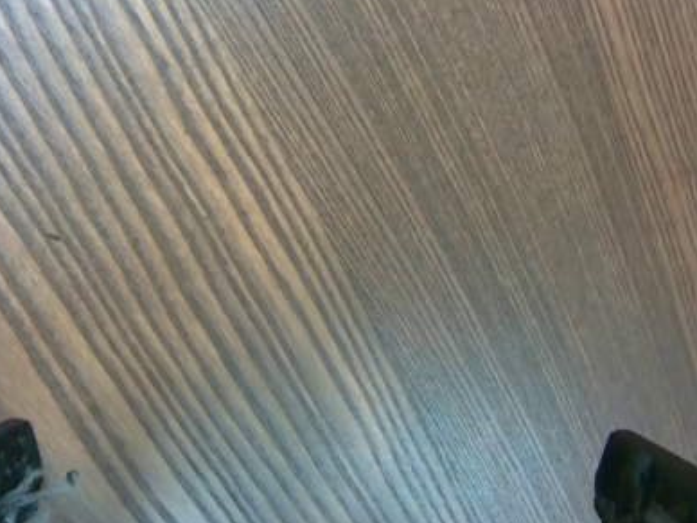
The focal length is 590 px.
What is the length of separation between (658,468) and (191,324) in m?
0.158

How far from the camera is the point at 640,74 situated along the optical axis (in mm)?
219

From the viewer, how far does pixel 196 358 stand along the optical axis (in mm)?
210

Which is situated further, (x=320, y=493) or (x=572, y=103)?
(x=320, y=493)

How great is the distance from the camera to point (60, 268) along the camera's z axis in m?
0.189

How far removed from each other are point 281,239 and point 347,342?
48 millimetres

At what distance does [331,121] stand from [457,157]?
0.048m

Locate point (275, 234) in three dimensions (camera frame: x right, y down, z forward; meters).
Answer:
(-0.026, -0.009, 0.203)

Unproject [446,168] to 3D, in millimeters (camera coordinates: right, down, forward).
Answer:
(35, -34, 211)

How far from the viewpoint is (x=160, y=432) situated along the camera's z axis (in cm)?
21.5

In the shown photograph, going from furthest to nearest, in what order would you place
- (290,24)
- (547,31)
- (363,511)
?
(363,511), (547,31), (290,24)

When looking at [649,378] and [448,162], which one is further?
[649,378]

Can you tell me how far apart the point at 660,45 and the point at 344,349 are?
0.535ft

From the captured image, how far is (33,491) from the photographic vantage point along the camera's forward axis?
0.094 m

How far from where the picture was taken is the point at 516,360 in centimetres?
24.3

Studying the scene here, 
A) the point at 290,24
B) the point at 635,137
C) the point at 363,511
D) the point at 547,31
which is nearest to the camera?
the point at 290,24

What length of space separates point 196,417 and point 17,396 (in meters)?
0.063

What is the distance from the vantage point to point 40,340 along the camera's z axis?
195mm

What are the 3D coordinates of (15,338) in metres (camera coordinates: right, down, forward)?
(-0.113, 0.026, 0.193)

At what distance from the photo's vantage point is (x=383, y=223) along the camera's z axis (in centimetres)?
21.2

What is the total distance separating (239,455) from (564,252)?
150 millimetres

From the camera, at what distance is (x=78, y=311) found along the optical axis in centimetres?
19.5
